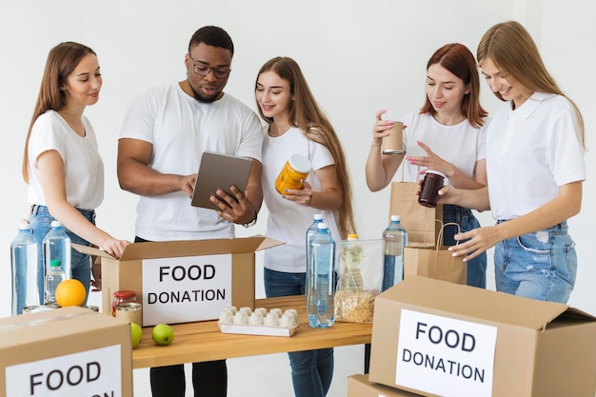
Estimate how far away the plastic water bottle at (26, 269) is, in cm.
201.0
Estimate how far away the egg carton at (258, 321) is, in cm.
182.9
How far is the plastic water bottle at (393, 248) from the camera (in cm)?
206.6
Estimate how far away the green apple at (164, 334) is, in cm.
171.3
